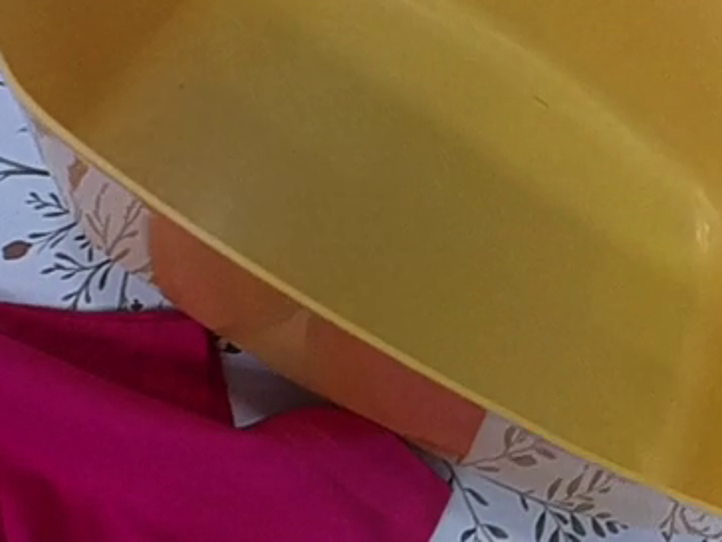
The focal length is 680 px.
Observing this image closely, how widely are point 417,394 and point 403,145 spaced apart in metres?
0.145

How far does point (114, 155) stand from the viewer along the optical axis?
0.744ft

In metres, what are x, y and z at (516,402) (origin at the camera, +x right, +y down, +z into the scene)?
(0.058, 0.050, 0.249)

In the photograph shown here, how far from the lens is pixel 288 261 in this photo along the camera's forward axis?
238 millimetres

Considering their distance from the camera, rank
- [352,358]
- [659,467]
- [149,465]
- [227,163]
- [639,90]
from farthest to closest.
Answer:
[639,90]
[659,467]
[227,163]
[149,465]
[352,358]

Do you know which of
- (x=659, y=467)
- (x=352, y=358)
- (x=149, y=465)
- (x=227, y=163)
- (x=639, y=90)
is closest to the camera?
(x=352, y=358)

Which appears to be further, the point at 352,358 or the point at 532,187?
the point at 532,187

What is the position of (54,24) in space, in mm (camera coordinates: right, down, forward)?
(-86, -65, 164)

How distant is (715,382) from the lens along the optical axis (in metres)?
0.271

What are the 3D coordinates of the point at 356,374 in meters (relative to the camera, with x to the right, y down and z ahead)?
(-0.001, 0.023, 0.153)

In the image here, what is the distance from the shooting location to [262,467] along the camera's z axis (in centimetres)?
20.4

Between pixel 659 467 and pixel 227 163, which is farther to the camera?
pixel 659 467

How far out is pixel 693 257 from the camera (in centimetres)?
30.1

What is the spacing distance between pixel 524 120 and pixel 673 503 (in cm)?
19.4

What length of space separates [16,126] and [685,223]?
0.299 metres

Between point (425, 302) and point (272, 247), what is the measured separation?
60mm

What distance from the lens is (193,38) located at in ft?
0.816

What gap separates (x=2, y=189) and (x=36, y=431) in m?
0.084

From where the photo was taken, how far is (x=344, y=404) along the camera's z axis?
21.2 cm

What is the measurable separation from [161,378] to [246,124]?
0.097 m

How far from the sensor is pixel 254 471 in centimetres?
20.5

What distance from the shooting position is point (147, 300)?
0.224 m
